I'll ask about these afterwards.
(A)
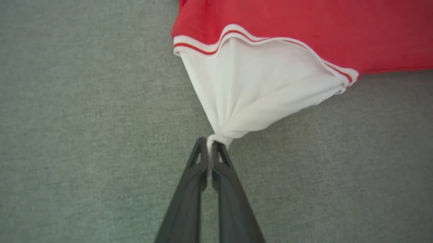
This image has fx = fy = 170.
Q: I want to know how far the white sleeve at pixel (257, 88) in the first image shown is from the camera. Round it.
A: Close to 13 cm.
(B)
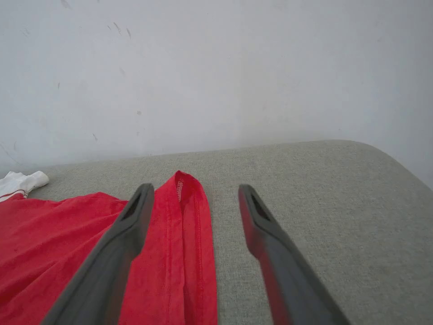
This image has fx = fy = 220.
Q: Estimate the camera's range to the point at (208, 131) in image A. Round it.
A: Depth: 14 cm.
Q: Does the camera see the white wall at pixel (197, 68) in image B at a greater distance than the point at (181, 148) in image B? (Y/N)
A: N
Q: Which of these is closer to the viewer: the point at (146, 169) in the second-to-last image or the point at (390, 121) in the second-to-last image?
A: The point at (146, 169) in the second-to-last image, by the look of it.
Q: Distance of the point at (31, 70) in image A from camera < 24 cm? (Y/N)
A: Y
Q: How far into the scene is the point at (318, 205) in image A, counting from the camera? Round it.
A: 13 cm.
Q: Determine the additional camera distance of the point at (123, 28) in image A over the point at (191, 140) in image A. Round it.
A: Roughly 3 cm.
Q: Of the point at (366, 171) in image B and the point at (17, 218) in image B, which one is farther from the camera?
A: It would be the point at (366, 171) in image B.
